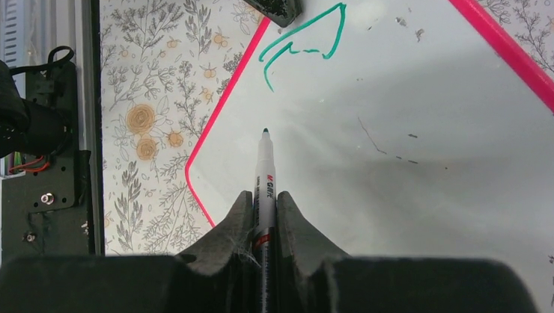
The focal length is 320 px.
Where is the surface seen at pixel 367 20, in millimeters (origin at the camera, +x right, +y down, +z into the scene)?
(43, -65, 156)

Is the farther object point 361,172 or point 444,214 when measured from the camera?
point 361,172

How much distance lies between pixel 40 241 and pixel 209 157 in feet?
0.888

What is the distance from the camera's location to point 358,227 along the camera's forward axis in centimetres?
18.9

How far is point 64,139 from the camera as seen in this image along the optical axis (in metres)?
0.399

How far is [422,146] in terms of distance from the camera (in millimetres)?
153

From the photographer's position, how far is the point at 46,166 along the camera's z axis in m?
0.401

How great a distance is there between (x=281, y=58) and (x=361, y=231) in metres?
0.114

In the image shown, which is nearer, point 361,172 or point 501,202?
point 501,202

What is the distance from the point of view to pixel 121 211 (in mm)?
391

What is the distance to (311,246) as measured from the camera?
84 millimetres

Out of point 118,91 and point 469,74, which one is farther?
point 118,91

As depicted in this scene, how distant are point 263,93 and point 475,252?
0.151 meters

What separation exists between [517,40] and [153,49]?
43.6 cm

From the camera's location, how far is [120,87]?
419mm

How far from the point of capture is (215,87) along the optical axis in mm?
402

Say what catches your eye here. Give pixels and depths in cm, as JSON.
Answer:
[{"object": "marker", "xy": [264, 173], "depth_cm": 14.5}]

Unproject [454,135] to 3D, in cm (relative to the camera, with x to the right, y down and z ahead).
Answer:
(7.8, -0.9, 14.4)
